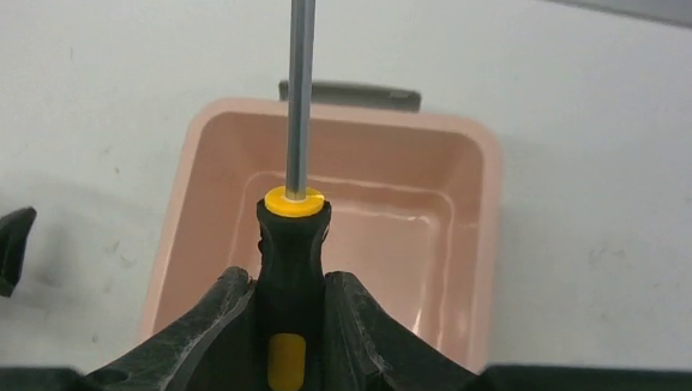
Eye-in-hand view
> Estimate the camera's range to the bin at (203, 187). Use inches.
14.8 inches
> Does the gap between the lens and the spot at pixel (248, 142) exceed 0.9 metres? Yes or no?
no
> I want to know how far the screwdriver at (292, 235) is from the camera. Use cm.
12.4 centimetres
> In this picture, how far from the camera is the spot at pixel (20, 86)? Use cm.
55.8 centimetres
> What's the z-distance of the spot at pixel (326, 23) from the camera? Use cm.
55.4 centimetres
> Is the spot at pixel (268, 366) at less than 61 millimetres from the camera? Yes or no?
no
